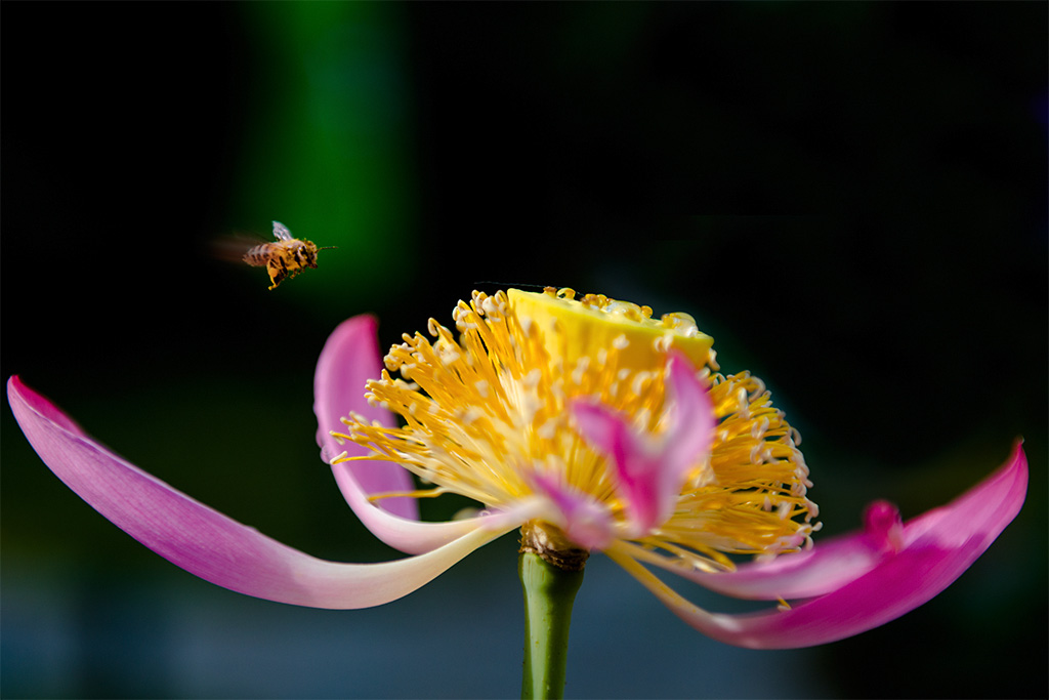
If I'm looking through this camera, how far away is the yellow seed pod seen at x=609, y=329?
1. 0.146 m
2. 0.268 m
1. 0.146 m
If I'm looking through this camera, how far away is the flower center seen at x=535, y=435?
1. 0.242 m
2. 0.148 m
2. 0.148 m
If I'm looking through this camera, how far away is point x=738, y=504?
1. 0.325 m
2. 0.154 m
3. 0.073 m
2. 0.154 m
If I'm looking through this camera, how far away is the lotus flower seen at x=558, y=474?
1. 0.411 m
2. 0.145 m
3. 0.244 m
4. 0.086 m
2. 0.145 m
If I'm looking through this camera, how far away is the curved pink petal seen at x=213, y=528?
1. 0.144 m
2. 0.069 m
1. 0.144 m
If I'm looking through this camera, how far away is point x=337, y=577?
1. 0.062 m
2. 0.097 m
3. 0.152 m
3. 0.152 m
